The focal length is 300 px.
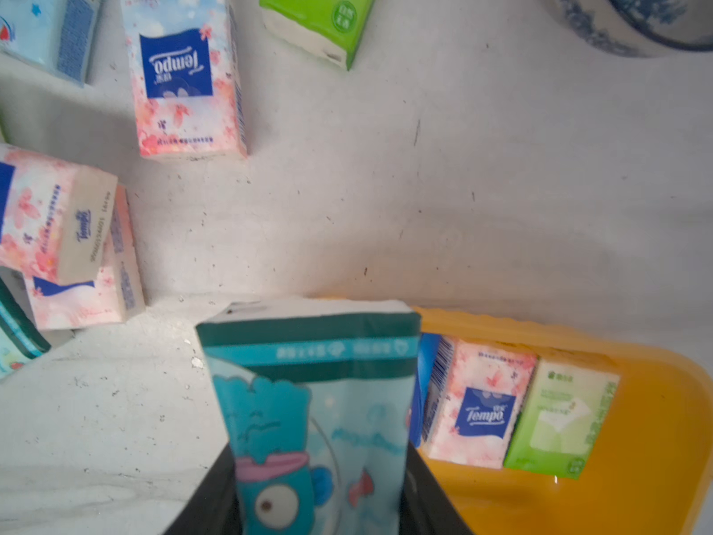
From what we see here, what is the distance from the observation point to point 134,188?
16.7cm

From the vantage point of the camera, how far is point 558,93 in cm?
19.9

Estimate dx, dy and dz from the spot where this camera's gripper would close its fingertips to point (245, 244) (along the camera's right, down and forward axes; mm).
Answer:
(-59, -64, 88)

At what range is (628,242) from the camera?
8.75 inches

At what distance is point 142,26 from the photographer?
13.3 centimetres

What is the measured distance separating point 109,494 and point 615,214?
15.48 inches

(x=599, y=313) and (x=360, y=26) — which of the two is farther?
(x=599, y=313)

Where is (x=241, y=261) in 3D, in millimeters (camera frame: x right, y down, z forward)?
(-74, -3, 184)

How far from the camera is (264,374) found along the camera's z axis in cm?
6.1

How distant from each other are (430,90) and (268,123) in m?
0.099

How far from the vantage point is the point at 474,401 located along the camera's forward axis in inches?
7.32

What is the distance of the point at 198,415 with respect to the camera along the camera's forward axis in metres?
0.196

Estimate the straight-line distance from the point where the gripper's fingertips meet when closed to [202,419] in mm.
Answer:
149

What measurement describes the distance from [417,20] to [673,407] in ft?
0.766

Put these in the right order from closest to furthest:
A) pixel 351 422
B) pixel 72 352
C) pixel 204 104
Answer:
pixel 351 422
pixel 204 104
pixel 72 352

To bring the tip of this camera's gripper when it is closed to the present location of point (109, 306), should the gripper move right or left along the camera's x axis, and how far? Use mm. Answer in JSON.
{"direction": "left", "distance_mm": 125}

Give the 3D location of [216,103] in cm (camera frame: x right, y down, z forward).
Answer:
(-7.1, -7.8, 14.4)

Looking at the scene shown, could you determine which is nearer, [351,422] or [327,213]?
[351,422]

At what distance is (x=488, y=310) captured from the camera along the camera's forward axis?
0.216 m

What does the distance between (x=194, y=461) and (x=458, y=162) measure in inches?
10.26

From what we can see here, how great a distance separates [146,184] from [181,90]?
6.0 cm

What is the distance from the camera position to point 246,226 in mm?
181

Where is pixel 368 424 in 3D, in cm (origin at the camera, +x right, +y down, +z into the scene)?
(0.2, 3.3, 6.7)

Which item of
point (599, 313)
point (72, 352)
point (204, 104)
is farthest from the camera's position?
point (599, 313)

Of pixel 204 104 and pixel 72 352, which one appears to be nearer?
pixel 204 104

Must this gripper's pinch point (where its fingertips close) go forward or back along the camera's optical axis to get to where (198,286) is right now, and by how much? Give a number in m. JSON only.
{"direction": "forward", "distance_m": 0.087}

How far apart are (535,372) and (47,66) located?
0.994ft
